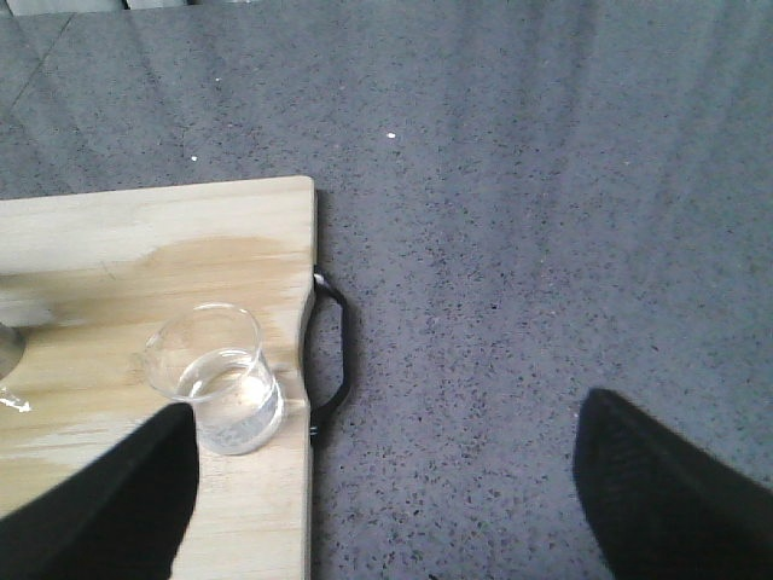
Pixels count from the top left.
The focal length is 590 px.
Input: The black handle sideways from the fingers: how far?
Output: Left: 3.8 cm.
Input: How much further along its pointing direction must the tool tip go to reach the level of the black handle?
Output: 22.7 cm.
